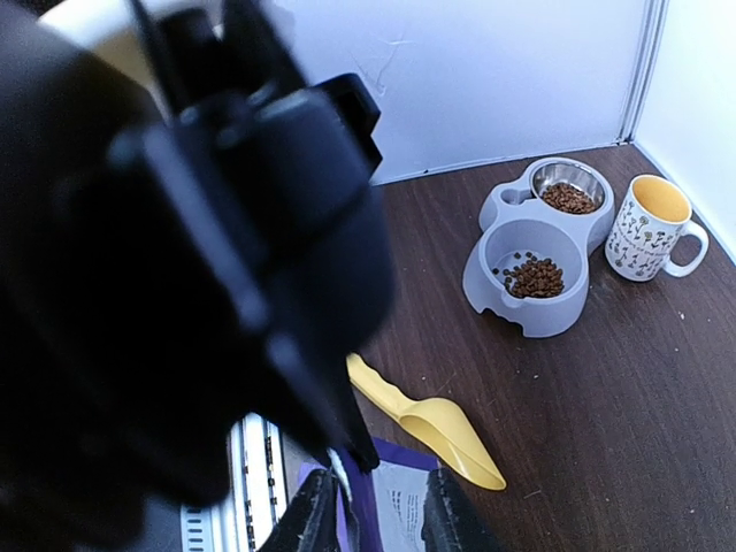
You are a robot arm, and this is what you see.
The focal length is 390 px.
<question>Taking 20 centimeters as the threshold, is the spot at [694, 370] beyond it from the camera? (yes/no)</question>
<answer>Yes</answer>
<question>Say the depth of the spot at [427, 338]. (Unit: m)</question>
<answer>0.445 meters</answer>
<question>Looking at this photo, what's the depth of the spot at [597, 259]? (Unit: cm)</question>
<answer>47.9 centimeters</answer>
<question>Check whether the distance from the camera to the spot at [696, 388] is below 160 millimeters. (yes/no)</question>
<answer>No</answer>
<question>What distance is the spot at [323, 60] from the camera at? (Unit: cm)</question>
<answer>49.5 centimeters</answer>
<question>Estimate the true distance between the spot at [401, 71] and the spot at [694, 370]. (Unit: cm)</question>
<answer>57.5 centimeters</answer>
